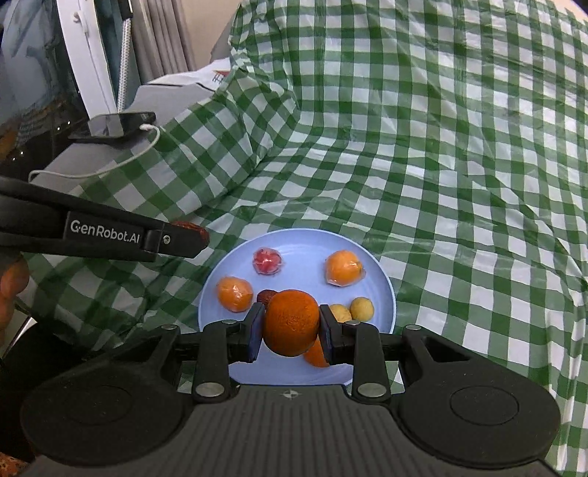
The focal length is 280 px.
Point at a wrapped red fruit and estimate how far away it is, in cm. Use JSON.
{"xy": [267, 259], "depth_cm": 30.5}
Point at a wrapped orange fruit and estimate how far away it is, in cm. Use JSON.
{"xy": [344, 270], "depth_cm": 28.5}
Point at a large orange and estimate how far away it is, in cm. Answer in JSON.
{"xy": [291, 323], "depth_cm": 11.9}
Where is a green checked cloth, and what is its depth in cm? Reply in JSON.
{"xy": [404, 146], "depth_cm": 47.4}
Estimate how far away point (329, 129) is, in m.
0.54
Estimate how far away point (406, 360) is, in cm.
8.0
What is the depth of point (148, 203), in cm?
31.0
